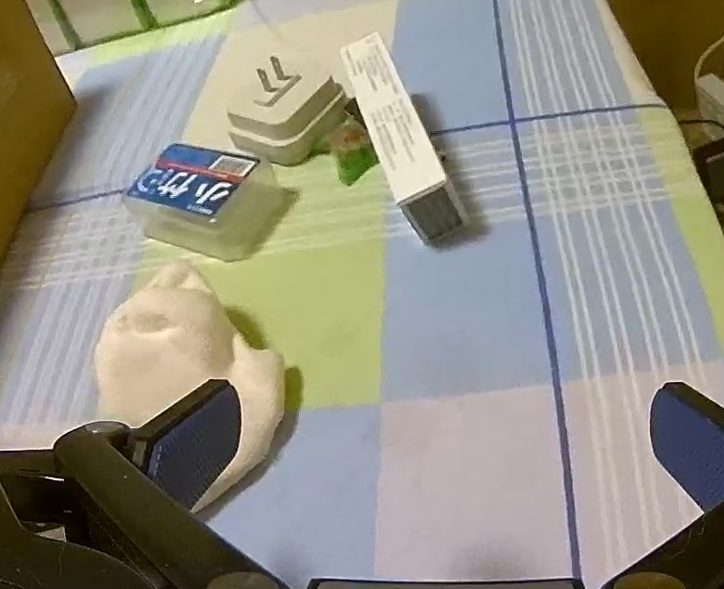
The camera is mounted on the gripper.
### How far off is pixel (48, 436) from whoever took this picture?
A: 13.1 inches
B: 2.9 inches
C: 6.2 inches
A

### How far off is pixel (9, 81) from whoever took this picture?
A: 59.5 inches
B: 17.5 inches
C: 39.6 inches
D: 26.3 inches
B

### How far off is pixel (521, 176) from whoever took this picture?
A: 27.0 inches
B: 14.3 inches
B

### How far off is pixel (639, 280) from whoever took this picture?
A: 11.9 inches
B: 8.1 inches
A

